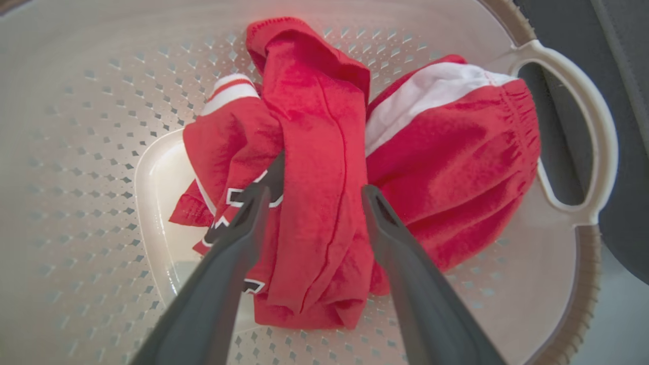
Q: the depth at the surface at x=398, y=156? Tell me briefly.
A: Roughly 0.155m from the viewpoint.
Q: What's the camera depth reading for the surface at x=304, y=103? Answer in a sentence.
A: Its depth is about 0.149m.
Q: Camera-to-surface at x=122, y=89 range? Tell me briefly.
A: Maybe 0.146m.
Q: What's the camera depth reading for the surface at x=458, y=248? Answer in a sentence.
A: It's 0.156m away.
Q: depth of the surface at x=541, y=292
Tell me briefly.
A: Somewhere near 0.144m.
